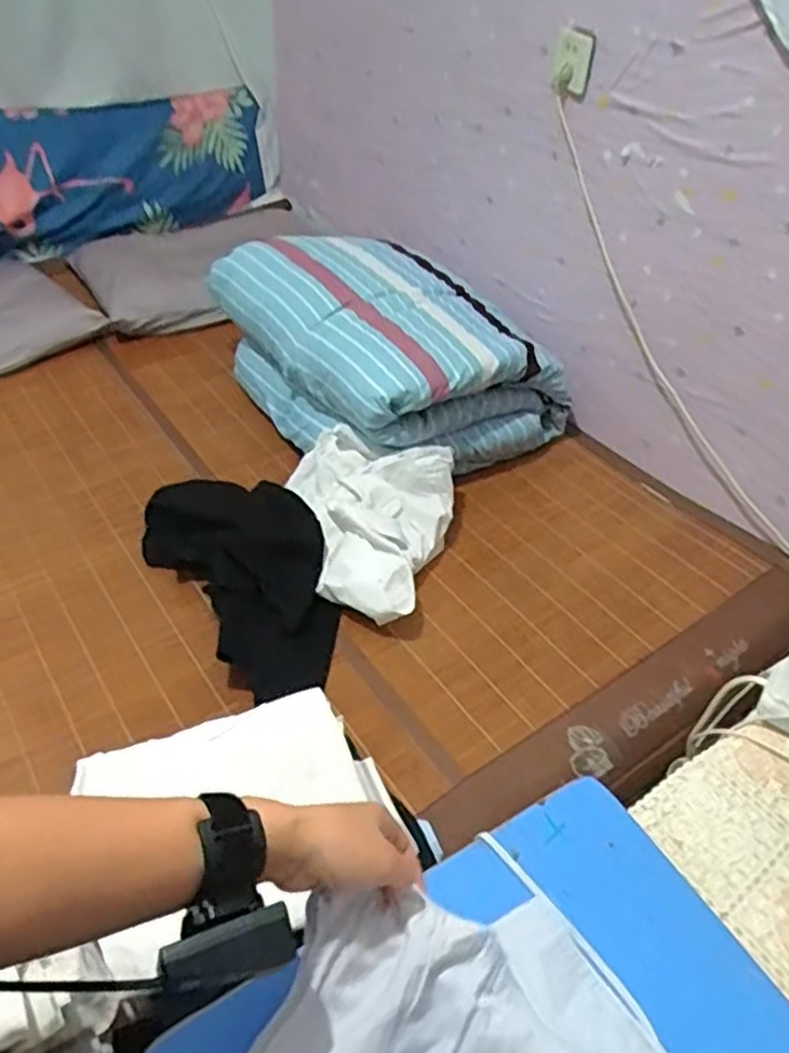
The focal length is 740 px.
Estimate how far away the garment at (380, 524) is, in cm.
125.6
